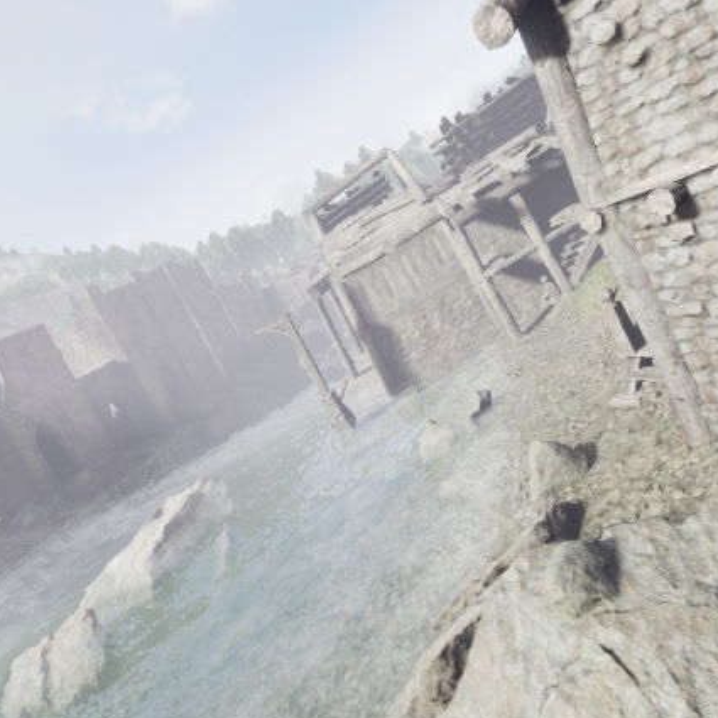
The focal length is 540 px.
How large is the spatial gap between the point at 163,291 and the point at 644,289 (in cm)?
4603

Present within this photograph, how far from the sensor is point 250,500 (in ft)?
73.1

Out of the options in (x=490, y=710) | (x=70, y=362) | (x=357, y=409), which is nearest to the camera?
(x=490, y=710)

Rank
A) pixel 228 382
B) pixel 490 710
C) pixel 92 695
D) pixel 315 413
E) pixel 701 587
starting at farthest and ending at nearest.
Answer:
pixel 228 382
pixel 315 413
pixel 92 695
pixel 490 710
pixel 701 587

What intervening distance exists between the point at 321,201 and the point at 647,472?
20.5 meters

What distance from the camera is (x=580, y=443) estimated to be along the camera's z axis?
10400 mm

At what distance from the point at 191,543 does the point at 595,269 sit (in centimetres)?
1690

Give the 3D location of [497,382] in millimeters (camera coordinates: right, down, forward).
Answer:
(4271, 616, 17078)

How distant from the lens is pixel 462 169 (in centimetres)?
2751

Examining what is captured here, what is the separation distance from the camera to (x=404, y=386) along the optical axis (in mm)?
22772

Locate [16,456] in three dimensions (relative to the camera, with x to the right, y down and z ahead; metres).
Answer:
(-20.54, 5.65, 32.70)

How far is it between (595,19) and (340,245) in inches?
672

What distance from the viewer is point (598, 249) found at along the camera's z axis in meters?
19.7

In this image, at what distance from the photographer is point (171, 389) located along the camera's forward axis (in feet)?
177

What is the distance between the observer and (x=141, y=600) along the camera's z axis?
17.4m

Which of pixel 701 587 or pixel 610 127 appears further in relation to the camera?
pixel 610 127

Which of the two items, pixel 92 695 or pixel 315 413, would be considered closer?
pixel 92 695

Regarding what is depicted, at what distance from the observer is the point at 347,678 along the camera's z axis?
9483 millimetres

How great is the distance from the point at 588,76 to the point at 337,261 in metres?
16.2

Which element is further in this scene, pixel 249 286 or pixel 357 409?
pixel 249 286

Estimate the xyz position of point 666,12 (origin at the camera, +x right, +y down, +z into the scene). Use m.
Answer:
(3.29, -3.72, 5.46)

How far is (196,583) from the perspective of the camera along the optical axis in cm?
1686

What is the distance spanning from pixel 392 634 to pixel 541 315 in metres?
14.0
